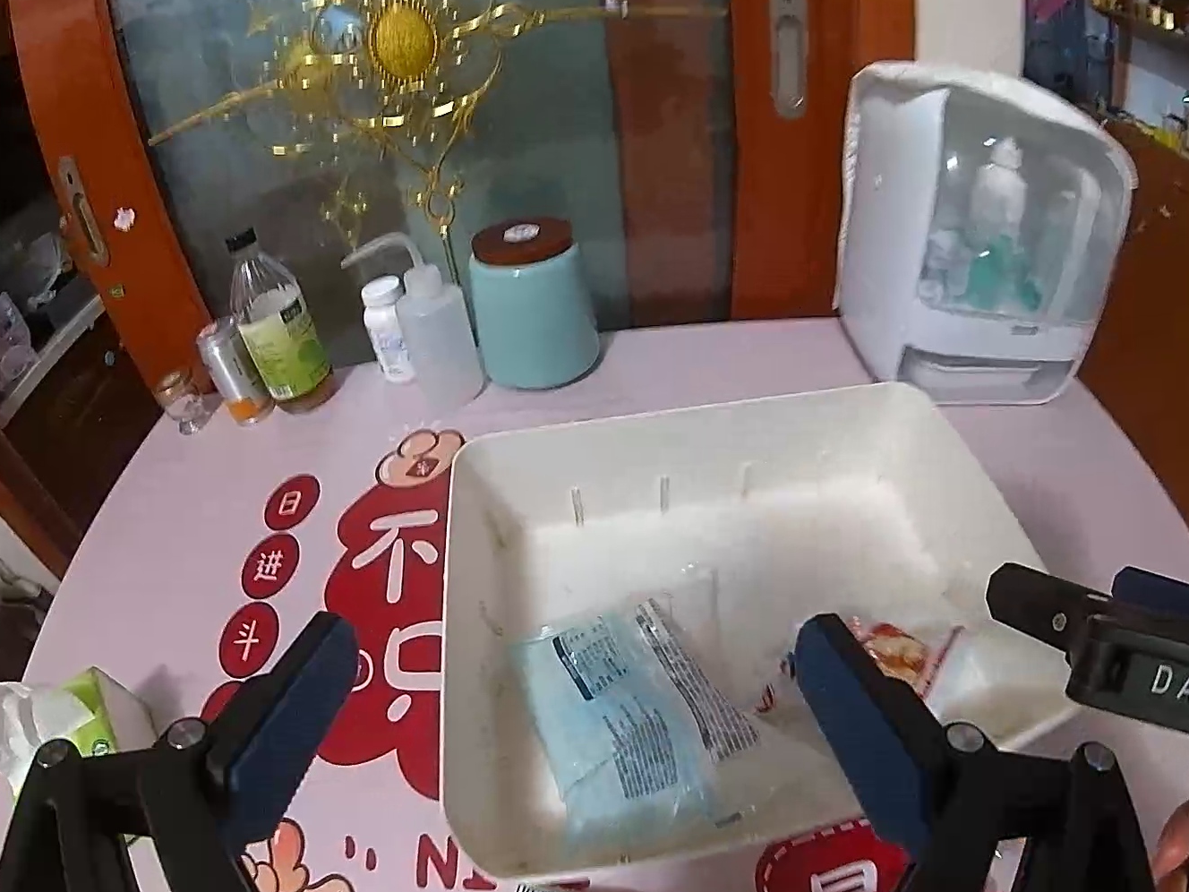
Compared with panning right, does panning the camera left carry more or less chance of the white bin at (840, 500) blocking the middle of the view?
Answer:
less
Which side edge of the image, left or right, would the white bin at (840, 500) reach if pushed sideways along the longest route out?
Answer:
left
